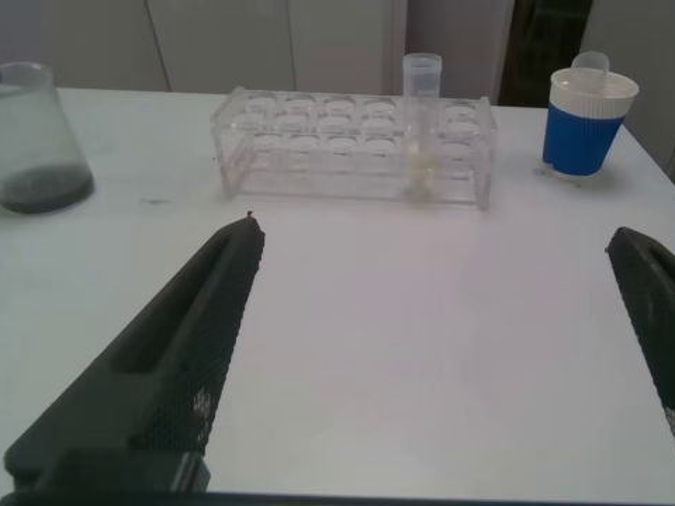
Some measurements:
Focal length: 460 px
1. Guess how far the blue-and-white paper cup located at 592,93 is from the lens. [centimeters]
Looking through the camera, the blue-and-white paper cup located at 592,93 is about 40.7 cm away.
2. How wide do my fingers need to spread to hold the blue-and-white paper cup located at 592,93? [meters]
The blue-and-white paper cup located at 592,93 measures 0.069 m across.
